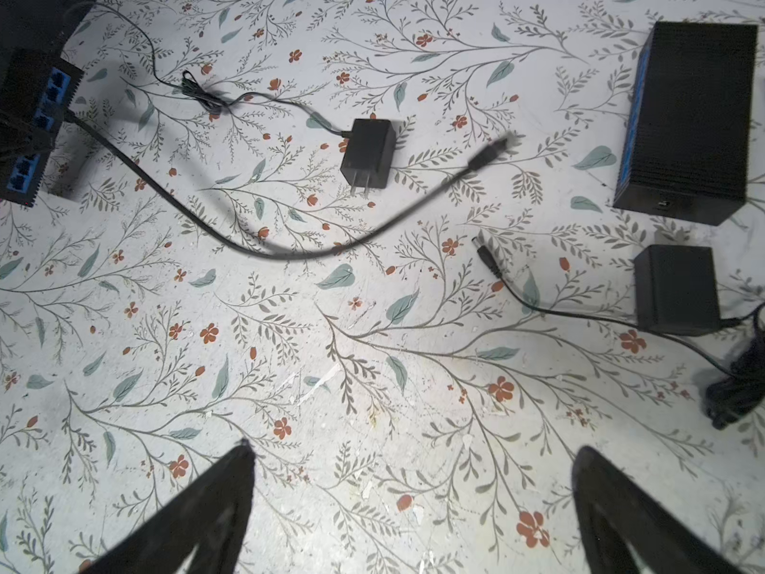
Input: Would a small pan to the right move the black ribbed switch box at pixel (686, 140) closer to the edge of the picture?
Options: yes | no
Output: no
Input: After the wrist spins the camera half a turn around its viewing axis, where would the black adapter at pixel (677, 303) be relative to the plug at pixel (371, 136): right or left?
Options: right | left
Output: left
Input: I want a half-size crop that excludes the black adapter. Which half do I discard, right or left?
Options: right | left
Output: right
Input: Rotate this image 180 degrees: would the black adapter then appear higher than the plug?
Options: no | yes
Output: yes
